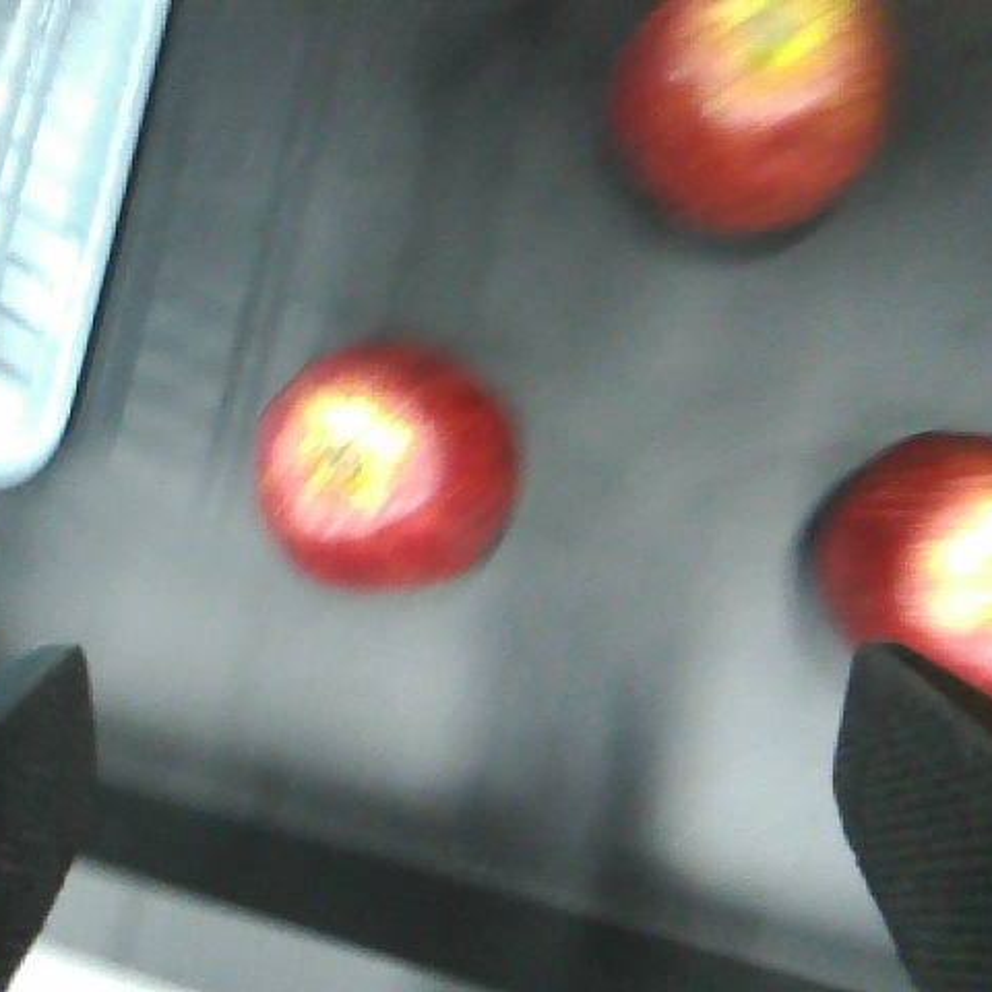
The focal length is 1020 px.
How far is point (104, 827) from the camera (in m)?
0.28
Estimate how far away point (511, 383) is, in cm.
32.7
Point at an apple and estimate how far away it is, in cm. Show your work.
Pixel: (389, 463)
Edge pixels: (257, 465), (517, 465)
Apparent size = 517 - 257 = 260 px
Real size ≈ 6.7 cm
Depth = focal length · real size / apparent size = 1020 · 6.7 / 260 = 26.3 cm
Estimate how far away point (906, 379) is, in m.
0.31
